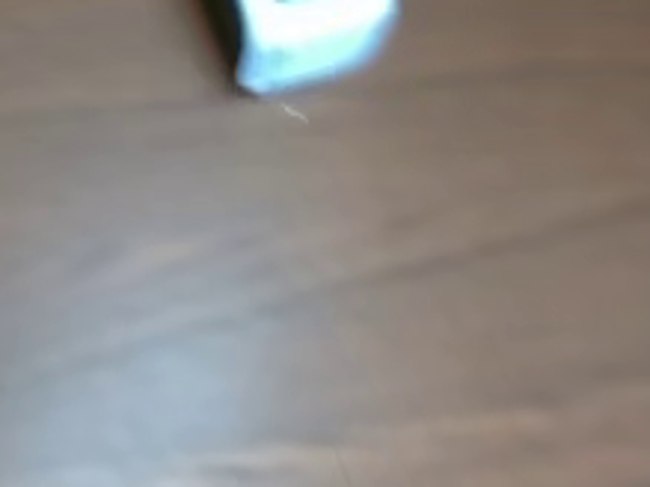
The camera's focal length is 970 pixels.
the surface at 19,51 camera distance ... 54.6 cm
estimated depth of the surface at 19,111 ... 53.4 cm
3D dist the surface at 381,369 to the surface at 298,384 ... 5.0 cm
